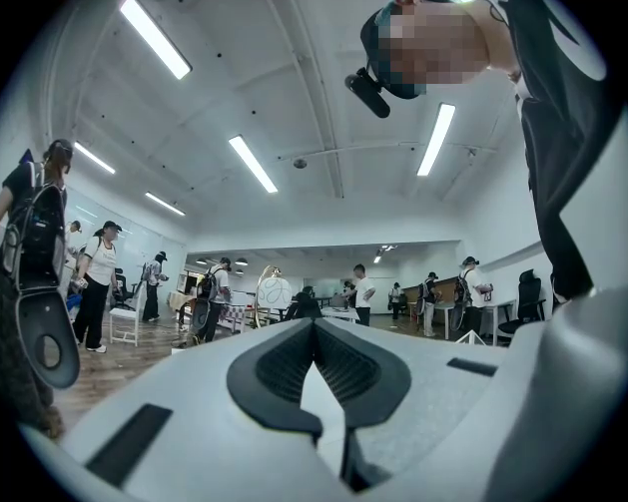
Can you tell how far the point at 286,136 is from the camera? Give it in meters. It's roughly 2.24 meters from the lens.
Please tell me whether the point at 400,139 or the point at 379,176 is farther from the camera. It's the point at 379,176.
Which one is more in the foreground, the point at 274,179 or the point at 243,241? Closer: the point at 274,179
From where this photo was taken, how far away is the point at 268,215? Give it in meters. 3.95 meters.
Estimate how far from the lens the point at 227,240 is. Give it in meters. The point at 227,240 sits about 4.12 meters away.
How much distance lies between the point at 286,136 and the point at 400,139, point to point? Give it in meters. Just about 1.99 meters.
